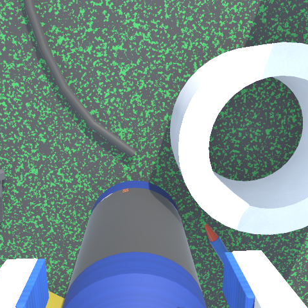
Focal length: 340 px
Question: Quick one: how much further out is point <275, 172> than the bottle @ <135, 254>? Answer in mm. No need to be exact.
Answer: Around 96 millimeters, I think.

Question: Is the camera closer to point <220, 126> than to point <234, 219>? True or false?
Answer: False.

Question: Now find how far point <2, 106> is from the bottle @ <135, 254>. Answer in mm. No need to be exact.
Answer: Straight line: 142 millimeters.

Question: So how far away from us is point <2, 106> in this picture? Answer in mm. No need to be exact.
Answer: Roughly 223 millimeters from the viewpoint.

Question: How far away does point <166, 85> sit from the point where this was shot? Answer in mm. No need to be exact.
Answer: Point <166, 85> sits about 226 millimeters away.

